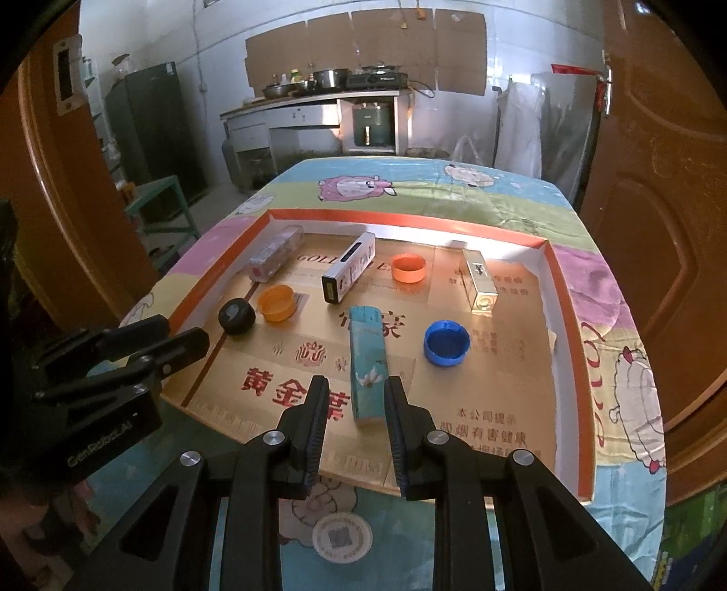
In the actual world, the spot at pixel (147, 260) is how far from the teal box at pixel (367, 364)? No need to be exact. 30 cm.
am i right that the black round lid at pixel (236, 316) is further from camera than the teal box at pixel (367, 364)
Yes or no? Yes.
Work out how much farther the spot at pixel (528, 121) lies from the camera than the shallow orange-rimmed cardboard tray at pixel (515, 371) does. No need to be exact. 69 cm.
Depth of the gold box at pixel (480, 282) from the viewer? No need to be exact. 20 cm.
